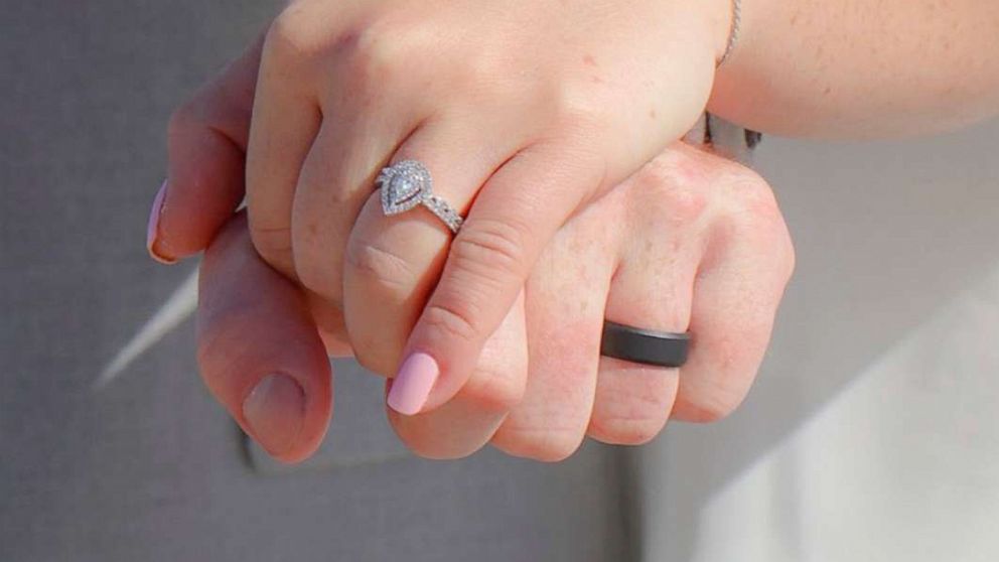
[request] Please identify which of the spot at pixel 852,392 and the silver ring band at 413,192 is nearest the camera.
[reply] the silver ring band at 413,192
[request] Find out if the silicone ring is farther than 30 in from the camera
True or false?
[reply] false
[request] Check whether the distance from the camera to the spot at pixel 975,409 is below 46 in. True or false?
[reply] true
[request] depth of the spot at pixel 186,214
Measure in inches.
[reply] ~18.8 in
